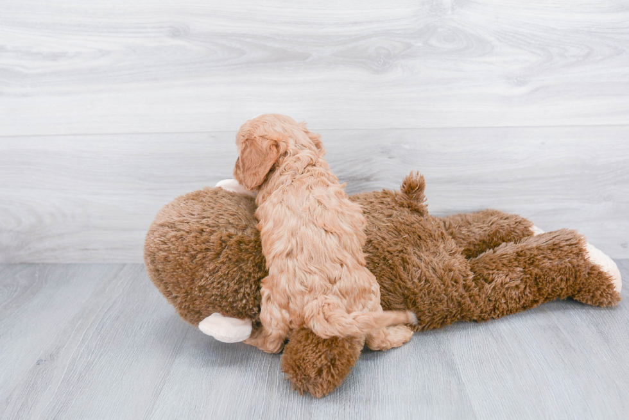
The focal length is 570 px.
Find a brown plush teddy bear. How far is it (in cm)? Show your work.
Pixel: (398, 257)
Opposite edges: (147, 270), (616, 270)
Span in pixels = 616 - 147 = 469 px
True span ≈ 52.0 cm
Depth = focal length * true span / span in pixels = 570 * 52.0 / 469 = 63.2 cm
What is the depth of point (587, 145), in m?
0.750
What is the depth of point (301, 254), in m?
0.554
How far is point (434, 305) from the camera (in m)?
0.627
